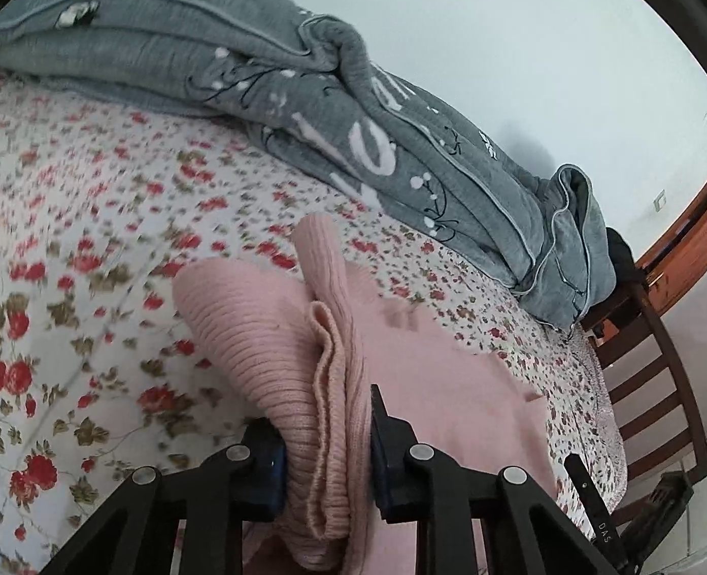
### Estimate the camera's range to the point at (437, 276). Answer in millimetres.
472 mm

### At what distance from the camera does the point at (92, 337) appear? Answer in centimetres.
13.9 cm

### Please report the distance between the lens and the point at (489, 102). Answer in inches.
26.9 in

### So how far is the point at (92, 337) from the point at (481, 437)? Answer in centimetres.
31.9 cm

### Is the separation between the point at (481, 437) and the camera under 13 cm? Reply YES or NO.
NO

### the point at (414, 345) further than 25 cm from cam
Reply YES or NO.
YES

